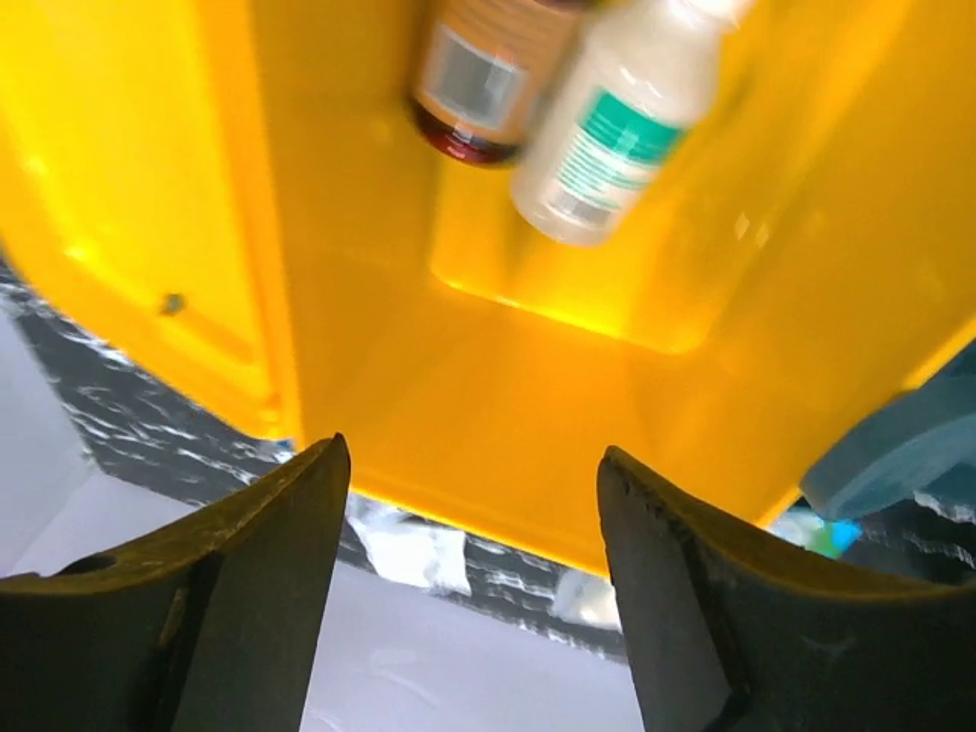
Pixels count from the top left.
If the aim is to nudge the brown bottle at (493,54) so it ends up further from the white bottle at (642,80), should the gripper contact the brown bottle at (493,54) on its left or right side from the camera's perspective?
Right

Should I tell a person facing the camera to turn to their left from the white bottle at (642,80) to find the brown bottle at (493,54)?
No

